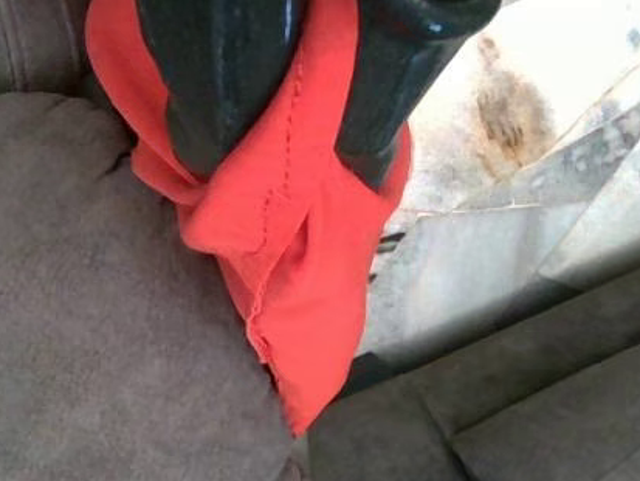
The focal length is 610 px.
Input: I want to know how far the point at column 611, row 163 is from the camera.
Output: 103.3cm
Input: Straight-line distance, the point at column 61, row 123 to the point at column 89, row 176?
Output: 3.0cm
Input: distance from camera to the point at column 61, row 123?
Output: 23.2cm
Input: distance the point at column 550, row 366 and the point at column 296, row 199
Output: 95.4cm
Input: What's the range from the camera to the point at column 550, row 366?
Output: 94.6cm
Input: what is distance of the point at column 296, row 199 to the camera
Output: 7.4cm
